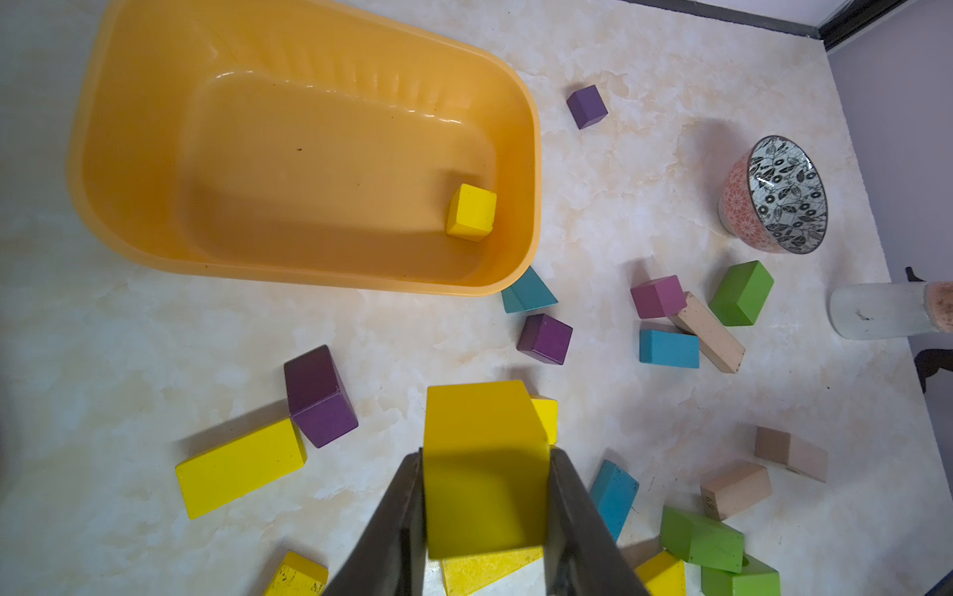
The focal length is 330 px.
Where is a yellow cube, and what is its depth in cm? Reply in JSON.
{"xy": [471, 214], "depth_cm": 24.7}
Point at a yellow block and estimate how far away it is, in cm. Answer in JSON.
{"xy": [253, 460], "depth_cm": 19.9}
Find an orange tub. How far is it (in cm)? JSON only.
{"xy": [283, 131], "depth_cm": 24.0}
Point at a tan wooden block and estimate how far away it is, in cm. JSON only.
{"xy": [739, 487], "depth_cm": 31.5}
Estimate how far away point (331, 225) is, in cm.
24.2
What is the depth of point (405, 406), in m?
0.245
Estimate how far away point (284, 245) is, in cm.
23.0
